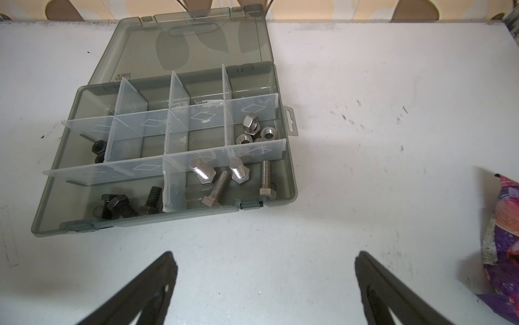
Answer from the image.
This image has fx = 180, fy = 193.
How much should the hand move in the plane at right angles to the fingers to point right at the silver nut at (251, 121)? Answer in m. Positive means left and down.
(0.018, -0.021)
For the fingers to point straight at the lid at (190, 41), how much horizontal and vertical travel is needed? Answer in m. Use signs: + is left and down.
(0.154, -0.126)
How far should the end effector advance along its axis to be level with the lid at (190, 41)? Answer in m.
0.374
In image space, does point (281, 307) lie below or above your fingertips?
below
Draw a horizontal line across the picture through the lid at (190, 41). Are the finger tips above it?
no
